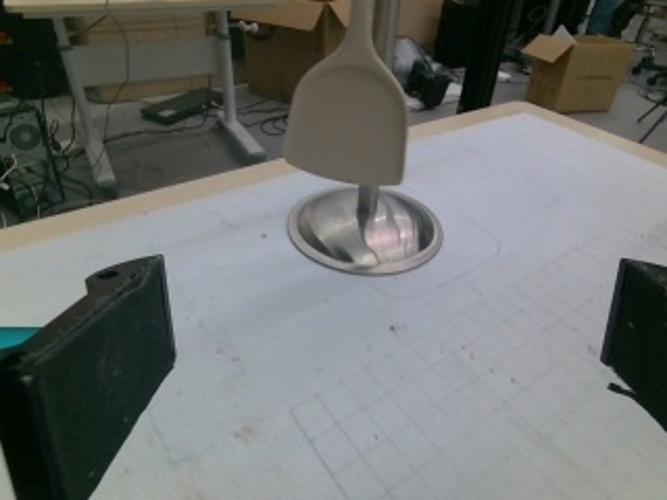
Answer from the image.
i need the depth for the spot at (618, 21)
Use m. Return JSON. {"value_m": 3.51}
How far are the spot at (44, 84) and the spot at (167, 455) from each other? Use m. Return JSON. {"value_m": 2.54}
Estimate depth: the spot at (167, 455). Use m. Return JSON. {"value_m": 0.25}
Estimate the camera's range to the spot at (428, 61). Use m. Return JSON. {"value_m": 2.52}
